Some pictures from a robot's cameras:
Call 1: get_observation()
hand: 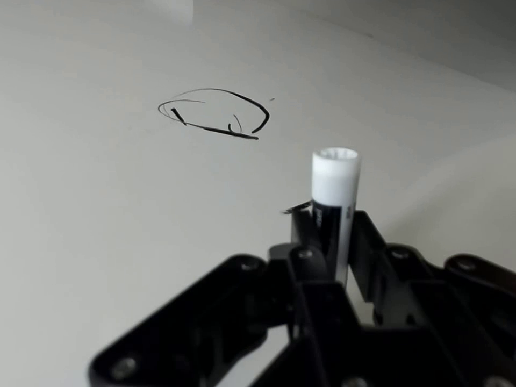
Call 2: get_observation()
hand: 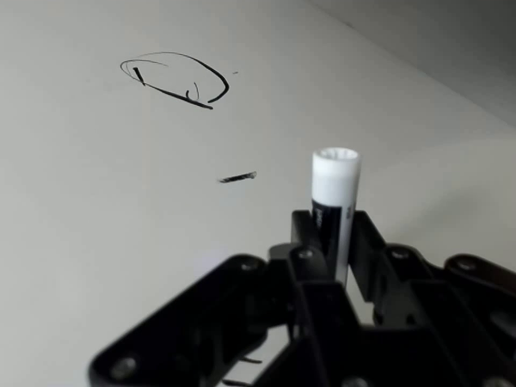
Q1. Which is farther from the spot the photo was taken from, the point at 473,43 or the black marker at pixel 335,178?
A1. the point at 473,43

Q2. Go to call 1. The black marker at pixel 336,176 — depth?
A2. approx. 14.5 centimetres

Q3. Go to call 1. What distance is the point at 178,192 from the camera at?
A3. approx. 27.8 centimetres

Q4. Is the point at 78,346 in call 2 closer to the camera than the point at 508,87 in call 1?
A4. yes

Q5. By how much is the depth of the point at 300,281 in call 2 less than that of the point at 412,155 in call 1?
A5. 24.1 centimetres

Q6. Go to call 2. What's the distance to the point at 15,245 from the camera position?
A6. approx. 22.2 centimetres

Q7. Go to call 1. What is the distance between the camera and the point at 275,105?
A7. approx. 38.2 centimetres

